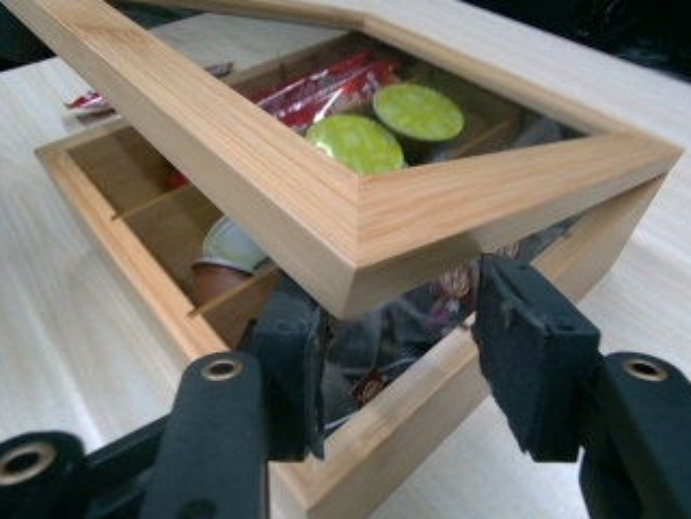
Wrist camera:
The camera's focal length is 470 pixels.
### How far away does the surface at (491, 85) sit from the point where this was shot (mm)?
Depth: 277 millimeters.

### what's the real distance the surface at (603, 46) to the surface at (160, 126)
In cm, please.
Best guess: 217 centimeters.

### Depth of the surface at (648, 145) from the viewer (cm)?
I'd estimate 21 centimeters.

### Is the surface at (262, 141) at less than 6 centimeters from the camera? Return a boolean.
False

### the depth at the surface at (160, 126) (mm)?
I'd estimate 117 millimeters.

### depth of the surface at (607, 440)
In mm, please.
Roughly 64 millimeters from the viewpoint.

